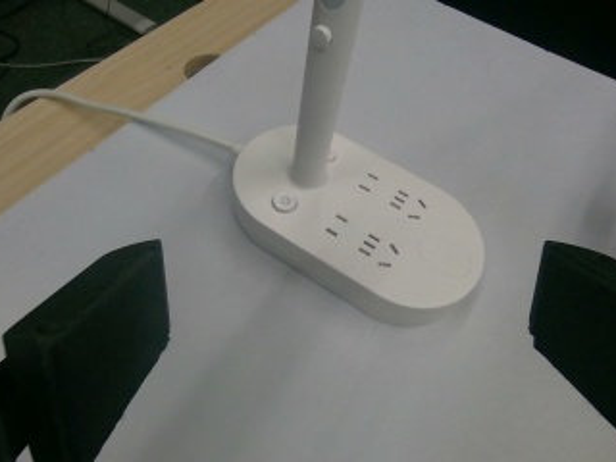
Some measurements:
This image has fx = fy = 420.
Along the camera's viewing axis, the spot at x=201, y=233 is 28.7cm out.
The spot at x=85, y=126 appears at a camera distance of 35.2cm.
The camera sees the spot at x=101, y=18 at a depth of 148.3cm.
